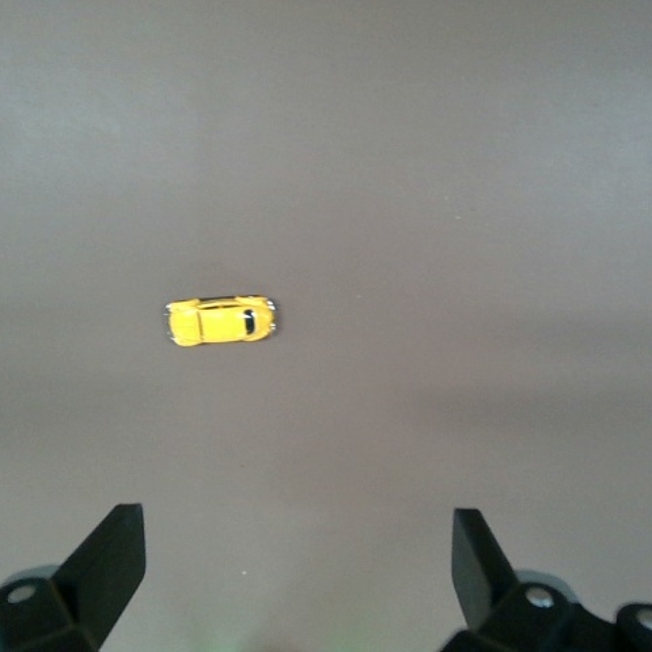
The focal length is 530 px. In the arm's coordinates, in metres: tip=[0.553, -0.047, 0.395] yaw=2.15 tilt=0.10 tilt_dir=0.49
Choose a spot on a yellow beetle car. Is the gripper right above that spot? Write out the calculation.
Yellow beetle car: at (220, 318)
Where the gripper would land: (326, 304)
Offset right in the picture ≈ -0.103 m
Offset up in the picture ≈ -0.006 m
Picture right, in the arm's axes = (cos(yaw), sin(yaw)) = (cos(2.15), sin(2.15)) = (-0.547, 0.837)
Picture up, in the arm's axes = (-sin(yaw), cos(yaw)) = (-0.837, -0.547)
Move = offset right · picture right + offset up · picture up = -0.103 · (-0.547, 0.837) + (-0.006) · (-0.837, -0.547) = (0.061, -0.083) m
Target = tip + move = (0.553, -0.047) + (0.061, -0.083) = (0.614, -0.130) m
Length of the move = √(0.061² + (-0.083)²) = 0.103 m
Lined up (within 0.02 m)? 0.103 ≥ 0.02, so no
